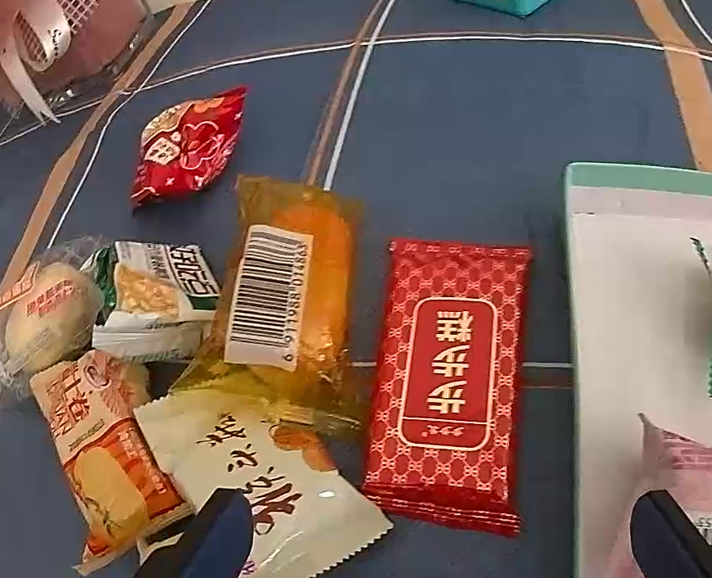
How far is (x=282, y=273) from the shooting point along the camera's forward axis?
0.177 meters

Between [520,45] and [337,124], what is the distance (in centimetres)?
12.9

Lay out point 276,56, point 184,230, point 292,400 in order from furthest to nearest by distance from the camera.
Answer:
point 276,56 > point 184,230 > point 292,400

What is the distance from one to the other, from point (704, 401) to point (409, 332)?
0.392ft

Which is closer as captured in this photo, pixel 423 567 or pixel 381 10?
pixel 423 567

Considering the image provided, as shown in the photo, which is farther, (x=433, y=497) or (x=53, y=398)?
(x=53, y=398)

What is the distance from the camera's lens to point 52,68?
1.239ft

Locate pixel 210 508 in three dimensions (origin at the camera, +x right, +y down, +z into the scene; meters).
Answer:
(-0.031, 0.043, 0.092)

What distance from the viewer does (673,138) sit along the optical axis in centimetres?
22.4

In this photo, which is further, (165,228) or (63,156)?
(63,156)

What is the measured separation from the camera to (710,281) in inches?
7.02

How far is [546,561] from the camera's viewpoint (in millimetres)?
144

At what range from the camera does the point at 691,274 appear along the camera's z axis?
0.182m

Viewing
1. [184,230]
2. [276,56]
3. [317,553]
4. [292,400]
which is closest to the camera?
[317,553]

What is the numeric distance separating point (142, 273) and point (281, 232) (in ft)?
0.213

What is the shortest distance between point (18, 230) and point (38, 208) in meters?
0.023

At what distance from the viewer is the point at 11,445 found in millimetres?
224

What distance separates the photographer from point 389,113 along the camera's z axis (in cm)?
27.2

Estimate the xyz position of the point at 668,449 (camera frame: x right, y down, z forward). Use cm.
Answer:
(9.4, 4.8, 12.6)

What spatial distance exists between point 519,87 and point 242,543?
26.6cm

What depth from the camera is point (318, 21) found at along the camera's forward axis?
353 millimetres

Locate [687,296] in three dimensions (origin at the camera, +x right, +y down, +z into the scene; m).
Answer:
(0.138, -0.001, 0.178)

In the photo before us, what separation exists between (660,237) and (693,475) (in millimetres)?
118
